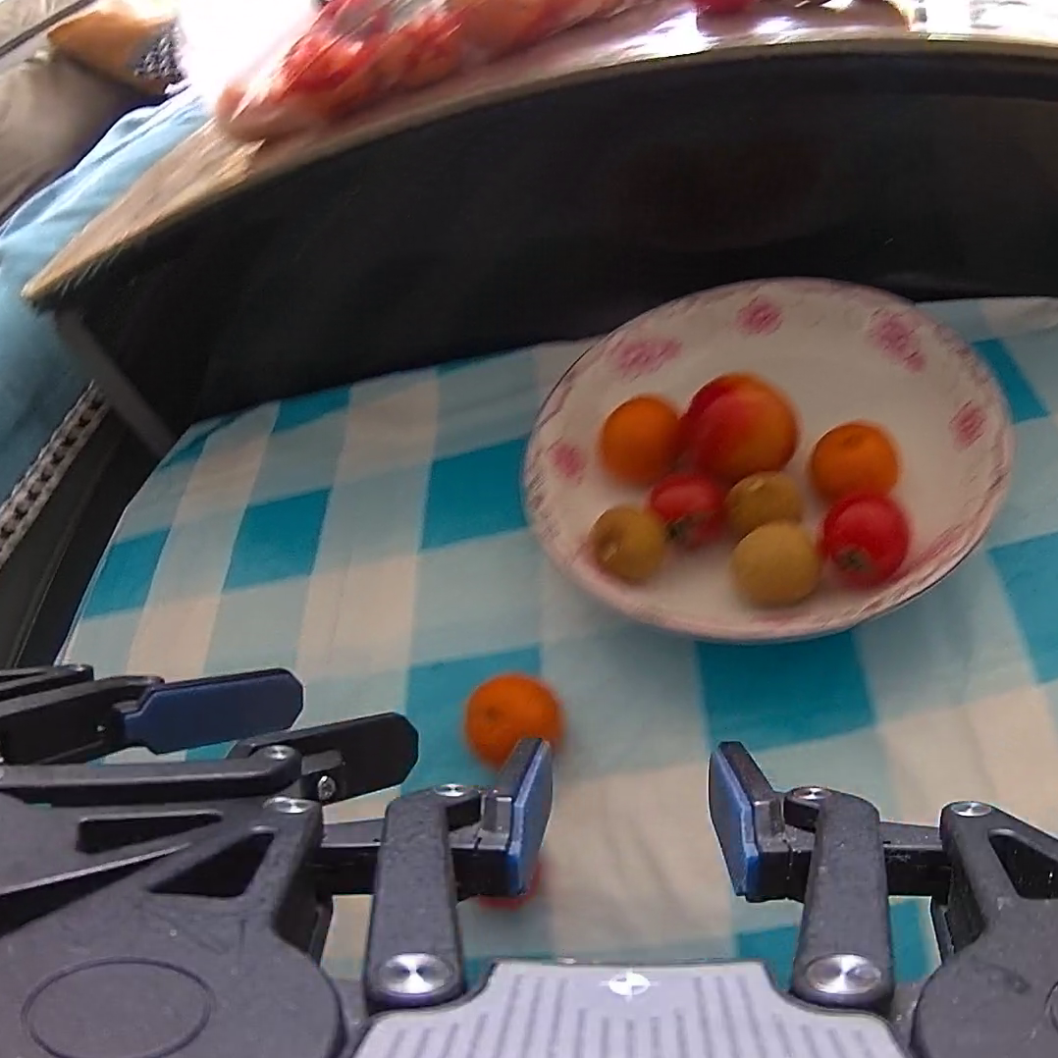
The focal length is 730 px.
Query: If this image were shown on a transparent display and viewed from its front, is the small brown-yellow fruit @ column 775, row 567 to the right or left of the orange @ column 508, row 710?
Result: Right.
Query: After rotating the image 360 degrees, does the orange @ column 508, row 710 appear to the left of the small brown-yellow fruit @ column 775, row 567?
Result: Yes.
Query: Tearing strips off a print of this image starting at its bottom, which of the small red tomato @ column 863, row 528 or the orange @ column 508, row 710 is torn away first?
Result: The orange.
